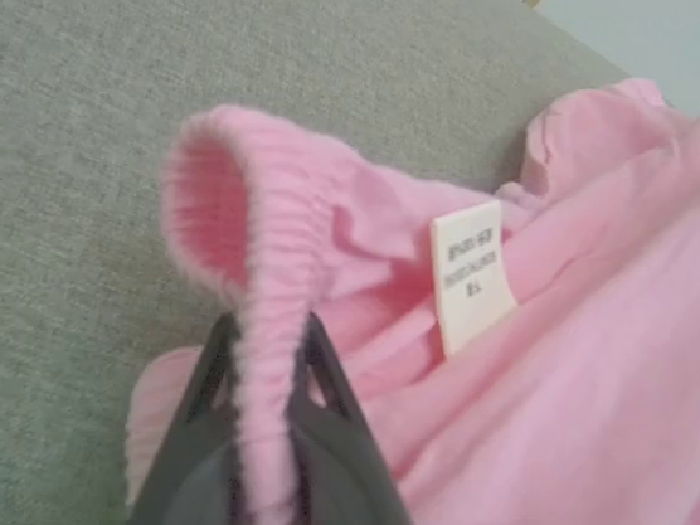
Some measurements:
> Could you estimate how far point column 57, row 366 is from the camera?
Approximately 10.4cm.
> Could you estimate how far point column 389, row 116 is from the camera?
Approximately 20.2cm.
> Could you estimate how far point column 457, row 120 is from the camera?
Approximately 22.5cm.
